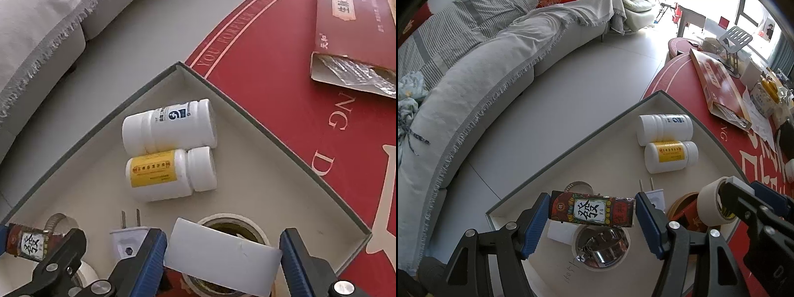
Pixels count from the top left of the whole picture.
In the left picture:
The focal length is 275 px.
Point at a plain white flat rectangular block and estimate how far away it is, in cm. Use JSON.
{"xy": [222, 262], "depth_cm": 11.0}
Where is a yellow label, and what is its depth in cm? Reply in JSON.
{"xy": [172, 174], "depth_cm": 18.0}
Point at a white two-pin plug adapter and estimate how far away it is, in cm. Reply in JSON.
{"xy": [127, 245], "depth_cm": 17.9}
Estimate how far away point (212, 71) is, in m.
0.26
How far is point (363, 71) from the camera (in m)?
0.21
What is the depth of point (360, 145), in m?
0.21
